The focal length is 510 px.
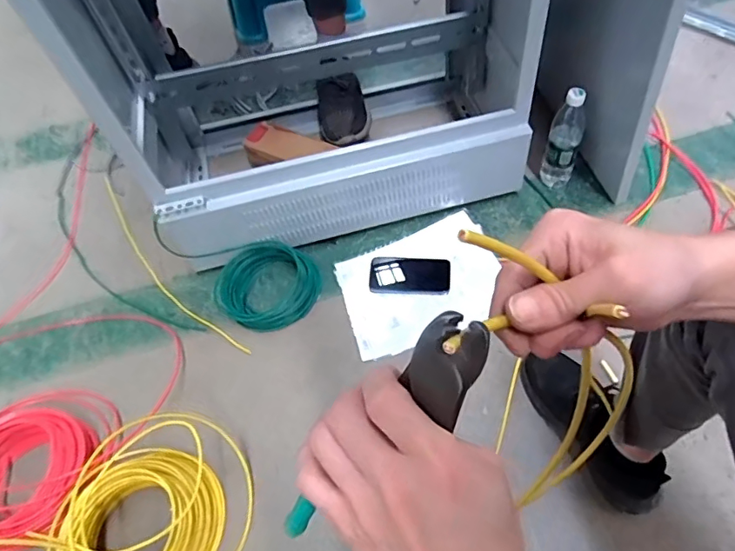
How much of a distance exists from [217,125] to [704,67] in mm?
1214

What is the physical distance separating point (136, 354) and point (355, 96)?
0.706 metres

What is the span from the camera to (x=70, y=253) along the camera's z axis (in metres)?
1.105

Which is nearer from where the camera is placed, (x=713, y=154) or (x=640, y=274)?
(x=640, y=274)

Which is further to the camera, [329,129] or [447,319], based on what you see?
[329,129]

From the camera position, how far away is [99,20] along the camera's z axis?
83.7 centimetres

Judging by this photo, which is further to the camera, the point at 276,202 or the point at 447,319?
the point at 276,202

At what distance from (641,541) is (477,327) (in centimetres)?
68.9

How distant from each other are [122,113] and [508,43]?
720mm

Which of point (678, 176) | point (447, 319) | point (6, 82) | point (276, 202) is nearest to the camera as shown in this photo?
point (447, 319)

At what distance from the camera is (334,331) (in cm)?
94.4

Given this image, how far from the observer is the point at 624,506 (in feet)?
2.304

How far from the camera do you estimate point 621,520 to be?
27.93 inches

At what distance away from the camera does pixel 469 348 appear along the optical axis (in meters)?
0.220

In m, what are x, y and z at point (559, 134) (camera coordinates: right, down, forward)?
(0.394, -0.289, 1.010)

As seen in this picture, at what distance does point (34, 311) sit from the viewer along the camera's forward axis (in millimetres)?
1018

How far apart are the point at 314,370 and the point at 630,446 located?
520mm

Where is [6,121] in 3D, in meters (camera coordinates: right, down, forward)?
(-1.014, -0.436, 1.526)

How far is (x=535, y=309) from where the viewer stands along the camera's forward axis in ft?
0.813

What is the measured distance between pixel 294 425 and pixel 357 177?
44.8 centimetres

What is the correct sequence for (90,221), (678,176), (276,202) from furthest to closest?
(90,221)
(678,176)
(276,202)

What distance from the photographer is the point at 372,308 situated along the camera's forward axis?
0.969 meters

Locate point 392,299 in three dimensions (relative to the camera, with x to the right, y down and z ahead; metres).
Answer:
(0.050, 0.046, 0.975)
